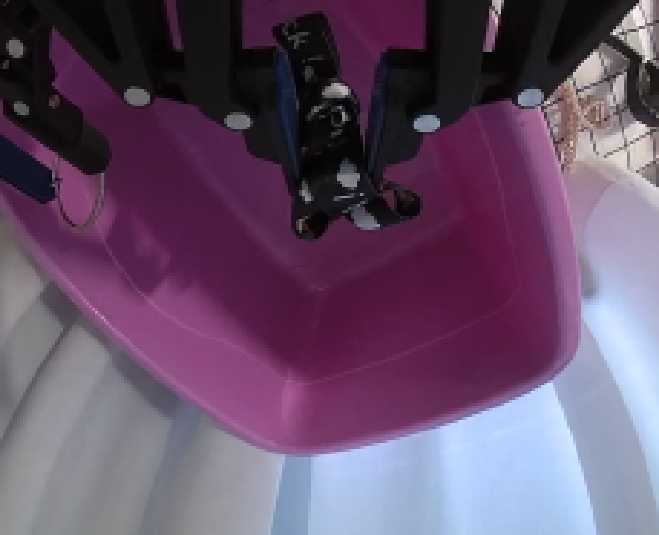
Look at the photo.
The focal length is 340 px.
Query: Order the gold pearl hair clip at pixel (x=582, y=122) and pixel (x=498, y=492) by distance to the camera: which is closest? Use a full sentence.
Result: From the camera's viewpoint, the closer of the gold pearl hair clip at pixel (x=582, y=122) and pixel (x=498, y=492) is pixel (x=498, y=492).
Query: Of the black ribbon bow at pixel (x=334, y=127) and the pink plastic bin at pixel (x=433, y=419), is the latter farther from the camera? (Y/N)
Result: Y
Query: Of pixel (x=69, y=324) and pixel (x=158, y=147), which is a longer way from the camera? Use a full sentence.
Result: Of pixel (x=69, y=324) and pixel (x=158, y=147), the one sitting further away is pixel (x=158, y=147).
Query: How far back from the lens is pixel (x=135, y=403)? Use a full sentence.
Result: From where the picture was taken, pixel (x=135, y=403) is about 27.0 centimeters away.
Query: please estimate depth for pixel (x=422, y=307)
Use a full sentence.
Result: From where the picture was taken, pixel (x=422, y=307) is about 27.6 centimeters away.
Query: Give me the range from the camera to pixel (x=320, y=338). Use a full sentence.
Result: As far as I can tell, pixel (x=320, y=338) is 32.3 centimeters from the camera.
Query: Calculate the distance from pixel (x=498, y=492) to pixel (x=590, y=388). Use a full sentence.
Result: The actual distance between pixel (x=498, y=492) and pixel (x=590, y=388) is close to 10.4 centimeters.
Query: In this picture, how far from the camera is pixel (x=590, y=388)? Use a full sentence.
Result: The depth of pixel (x=590, y=388) is 14.6 centimeters.
